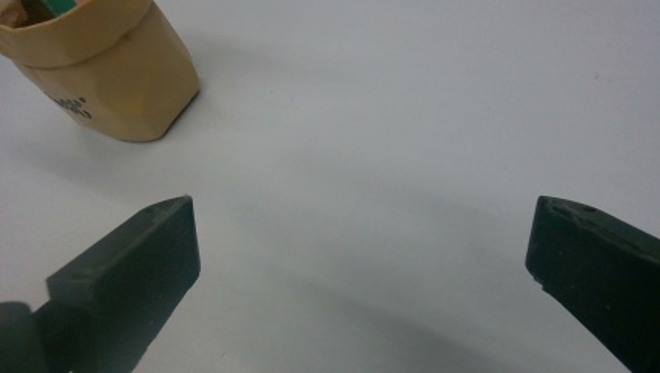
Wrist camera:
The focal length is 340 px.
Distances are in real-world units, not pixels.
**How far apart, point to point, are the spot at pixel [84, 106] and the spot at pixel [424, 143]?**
They're about 170 mm apart.

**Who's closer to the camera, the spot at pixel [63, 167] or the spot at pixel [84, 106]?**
The spot at pixel [84, 106] is nearer the lens.

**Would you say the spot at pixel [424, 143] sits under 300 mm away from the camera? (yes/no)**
yes

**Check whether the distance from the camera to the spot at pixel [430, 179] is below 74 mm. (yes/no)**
no

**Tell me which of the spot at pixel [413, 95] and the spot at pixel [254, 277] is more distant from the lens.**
My answer is the spot at pixel [413, 95].

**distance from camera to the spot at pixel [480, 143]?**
Looks like 165 mm.

